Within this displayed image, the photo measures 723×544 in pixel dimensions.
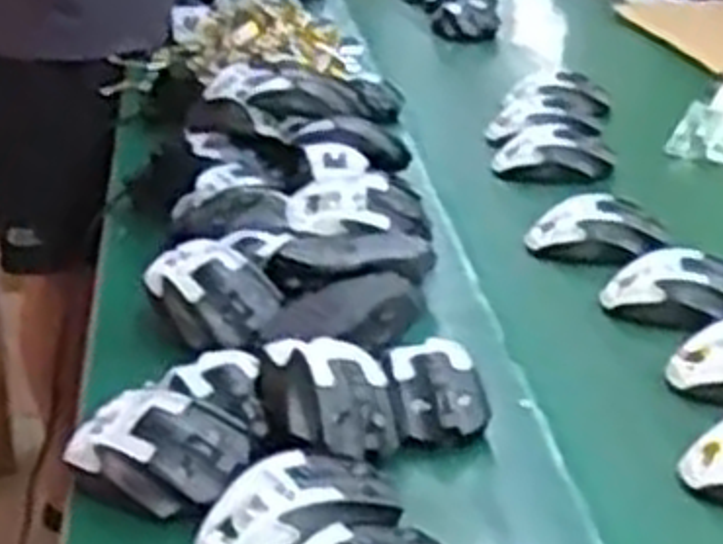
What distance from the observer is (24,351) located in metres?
2.18

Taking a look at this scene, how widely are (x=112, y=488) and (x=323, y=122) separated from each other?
56.7cm

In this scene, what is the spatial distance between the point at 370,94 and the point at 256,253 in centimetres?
40.5

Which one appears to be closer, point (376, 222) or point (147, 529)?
point (147, 529)

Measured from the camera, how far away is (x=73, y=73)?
1.83m

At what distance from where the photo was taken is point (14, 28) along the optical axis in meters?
1.78

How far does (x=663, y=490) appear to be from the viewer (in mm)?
821

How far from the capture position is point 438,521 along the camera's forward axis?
0.78 m

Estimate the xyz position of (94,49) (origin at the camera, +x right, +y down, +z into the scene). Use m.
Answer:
(-0.342, -0.285, 1.778)

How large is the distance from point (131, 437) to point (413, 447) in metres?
0.17

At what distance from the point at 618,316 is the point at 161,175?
425 millimetres

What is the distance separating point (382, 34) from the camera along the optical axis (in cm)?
198.6

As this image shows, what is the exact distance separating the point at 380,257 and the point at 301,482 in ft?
1.01

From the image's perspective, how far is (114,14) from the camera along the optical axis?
1.78m

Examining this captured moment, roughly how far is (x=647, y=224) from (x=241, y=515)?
0.53 m

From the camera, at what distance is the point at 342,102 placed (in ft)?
4.29

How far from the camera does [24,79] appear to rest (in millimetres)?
1868

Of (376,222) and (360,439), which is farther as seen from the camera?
(376,222)

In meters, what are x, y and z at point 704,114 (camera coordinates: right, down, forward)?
(0.342, -0.157, 1.369)

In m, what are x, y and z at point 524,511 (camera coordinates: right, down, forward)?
(0.095, 0.140, 0.802)

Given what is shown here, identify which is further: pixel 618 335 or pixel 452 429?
pixel 618 335
